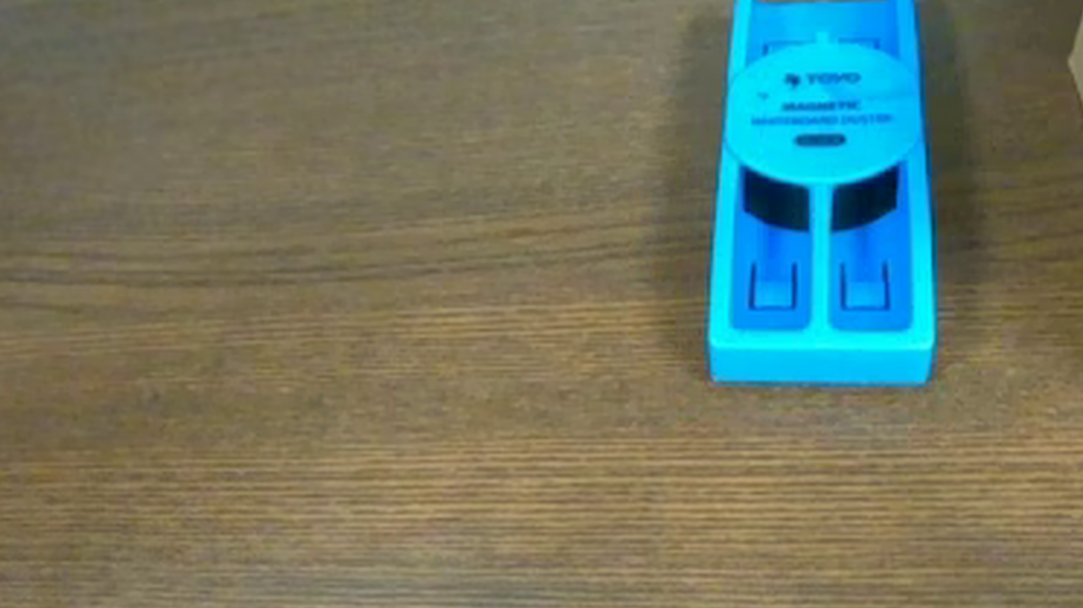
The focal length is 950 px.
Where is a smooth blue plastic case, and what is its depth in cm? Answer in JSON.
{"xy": [825, 298], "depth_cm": 22.3}
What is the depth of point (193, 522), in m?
0.241
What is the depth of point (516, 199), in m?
0.286
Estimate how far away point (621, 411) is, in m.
0.240
